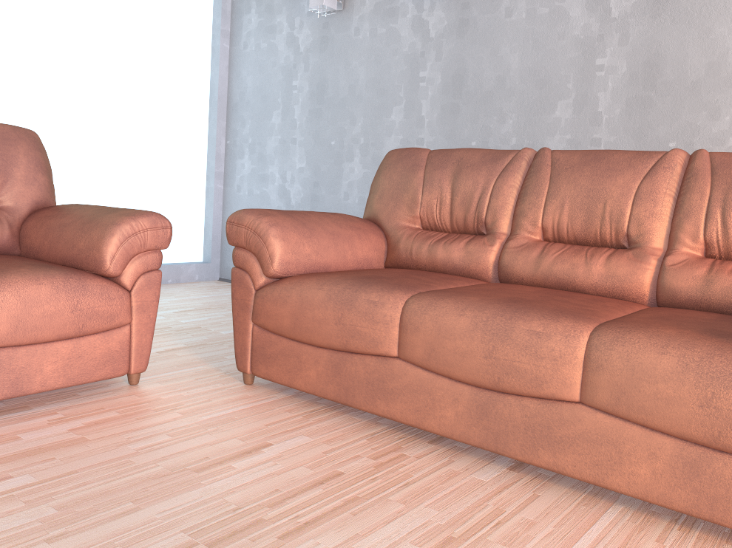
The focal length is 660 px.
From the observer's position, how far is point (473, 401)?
1.83 metres

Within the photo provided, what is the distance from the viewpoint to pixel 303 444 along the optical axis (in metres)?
1.91

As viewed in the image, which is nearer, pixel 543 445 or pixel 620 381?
pixel 620 381

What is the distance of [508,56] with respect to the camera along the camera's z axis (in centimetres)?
357

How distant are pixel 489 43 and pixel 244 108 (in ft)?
6.59

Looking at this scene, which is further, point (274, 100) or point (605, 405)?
point (274, 100)

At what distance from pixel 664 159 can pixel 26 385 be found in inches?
86.7

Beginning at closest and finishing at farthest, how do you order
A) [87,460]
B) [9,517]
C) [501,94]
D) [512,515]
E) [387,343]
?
[9,517] < [512,515] < [87,460] < [387,343] < [501,94]

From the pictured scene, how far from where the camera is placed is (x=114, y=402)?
2.15m

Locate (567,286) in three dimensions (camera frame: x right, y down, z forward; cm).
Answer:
(69, 4, 225)

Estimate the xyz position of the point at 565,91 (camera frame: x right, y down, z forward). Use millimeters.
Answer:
(1028, -944, 3392)

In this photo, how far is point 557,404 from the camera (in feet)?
5.55

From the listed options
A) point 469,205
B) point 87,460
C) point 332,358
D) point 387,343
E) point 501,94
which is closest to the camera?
point 87,460

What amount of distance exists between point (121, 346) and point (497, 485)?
1333 mm

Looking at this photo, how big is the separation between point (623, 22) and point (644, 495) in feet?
8.10

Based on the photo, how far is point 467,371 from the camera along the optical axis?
71.6 inches

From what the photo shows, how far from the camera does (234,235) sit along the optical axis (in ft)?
7.84

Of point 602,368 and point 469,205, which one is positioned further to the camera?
point 469,205

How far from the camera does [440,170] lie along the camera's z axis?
2.72 m

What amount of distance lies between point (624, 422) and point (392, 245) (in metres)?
1.35

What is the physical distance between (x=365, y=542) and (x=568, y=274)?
1.23 m

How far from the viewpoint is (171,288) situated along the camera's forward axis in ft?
15.0

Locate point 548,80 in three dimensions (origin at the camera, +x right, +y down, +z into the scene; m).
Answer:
(0.95, -1.01, 3.44)
